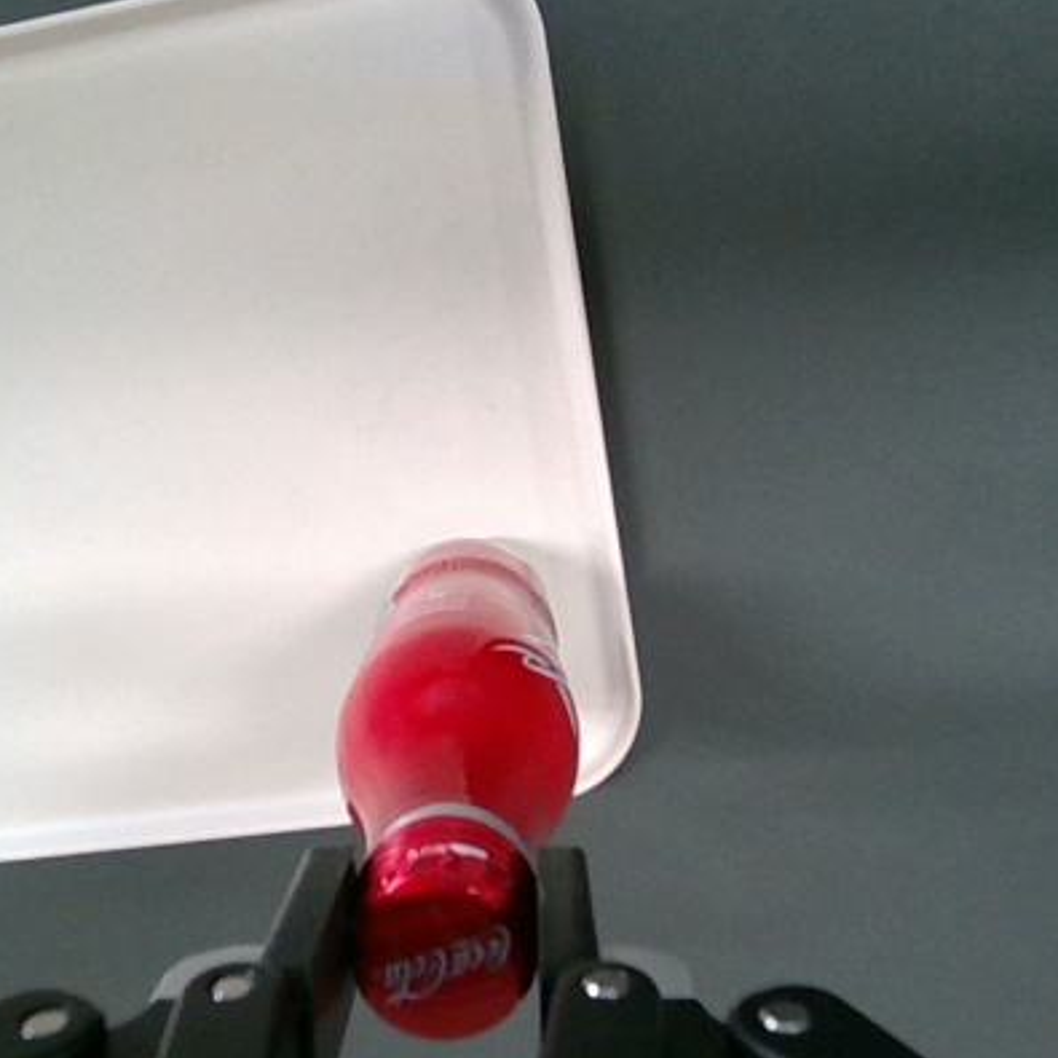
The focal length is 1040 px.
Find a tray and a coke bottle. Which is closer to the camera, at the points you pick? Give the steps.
Tray: at (33, 389), depth ≈ 32.6 cm
Coke bottle: at (462, 724), depth ≈ 17.6 cm
Compare the depths: 17.6 < 32.6
Closer: coke bottle
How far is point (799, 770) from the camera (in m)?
0.322
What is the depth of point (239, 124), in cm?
31.0
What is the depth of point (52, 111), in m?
0.314
